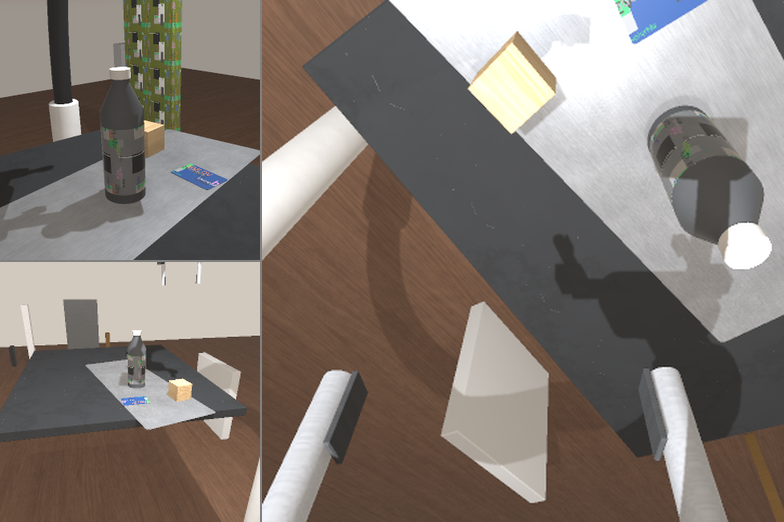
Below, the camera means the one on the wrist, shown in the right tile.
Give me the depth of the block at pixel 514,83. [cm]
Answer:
35.6 centimetres.
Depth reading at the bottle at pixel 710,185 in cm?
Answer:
29.7 centimetres.
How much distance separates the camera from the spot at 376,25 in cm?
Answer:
38.6 centimetres.
